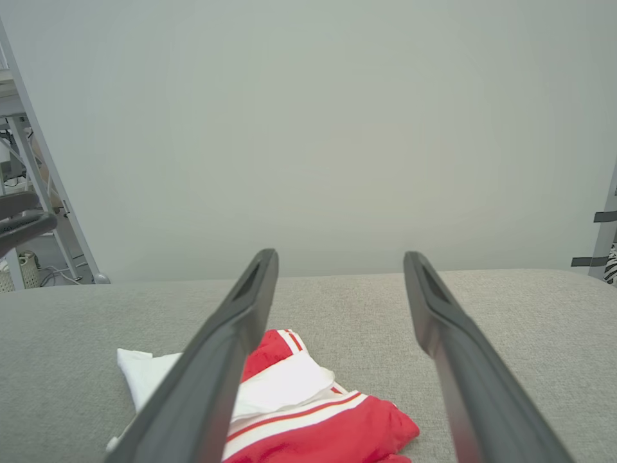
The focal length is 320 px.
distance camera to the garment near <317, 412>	22.2 cm
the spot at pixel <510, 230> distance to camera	57.7 cm
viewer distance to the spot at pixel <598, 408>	22.8 cm
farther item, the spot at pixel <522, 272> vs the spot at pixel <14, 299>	the spot at pixel <14, 299>
